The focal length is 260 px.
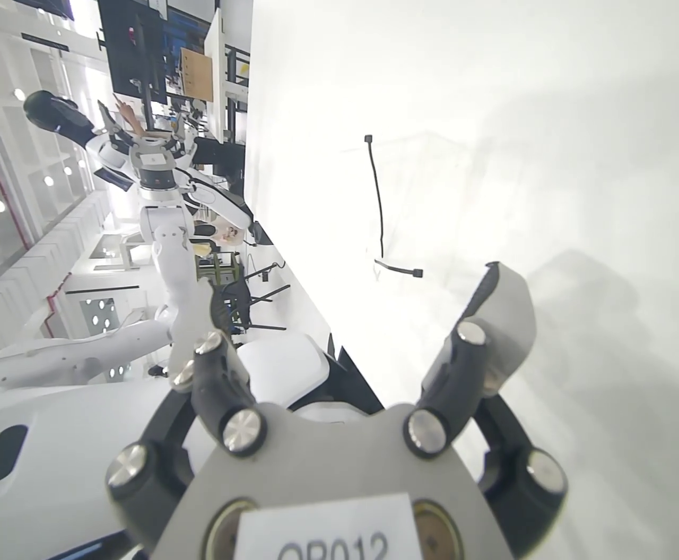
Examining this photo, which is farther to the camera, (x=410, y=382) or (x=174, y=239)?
(x=174, y=239)

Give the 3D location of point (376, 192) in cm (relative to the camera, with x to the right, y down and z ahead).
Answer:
(3.1, -7.0, 22.5)

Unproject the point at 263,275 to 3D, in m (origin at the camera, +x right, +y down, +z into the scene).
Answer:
(-1.030, 0.102, 3.079)

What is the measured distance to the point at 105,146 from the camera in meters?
1.269

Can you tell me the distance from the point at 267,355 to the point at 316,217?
1.134 feet

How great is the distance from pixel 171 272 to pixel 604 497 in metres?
0.694

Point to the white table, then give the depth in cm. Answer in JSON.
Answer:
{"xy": [477, 106], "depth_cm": 14.4}

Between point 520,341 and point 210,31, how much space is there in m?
2.097

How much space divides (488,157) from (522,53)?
0.050 m

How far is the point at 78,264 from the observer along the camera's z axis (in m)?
4.548

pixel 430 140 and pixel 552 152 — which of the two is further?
pixel 430 140

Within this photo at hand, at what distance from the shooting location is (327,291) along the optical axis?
1.029 feet

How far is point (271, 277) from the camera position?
291.8 cm

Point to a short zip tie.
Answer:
(418,273)

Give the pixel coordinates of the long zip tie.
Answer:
(379, 201)

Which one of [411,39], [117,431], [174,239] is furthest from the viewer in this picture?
[174,239]

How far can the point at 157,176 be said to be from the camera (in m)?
0.479

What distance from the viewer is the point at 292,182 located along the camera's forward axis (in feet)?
1.311

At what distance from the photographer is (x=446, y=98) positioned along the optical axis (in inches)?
6.32

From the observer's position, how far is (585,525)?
10.6 cm
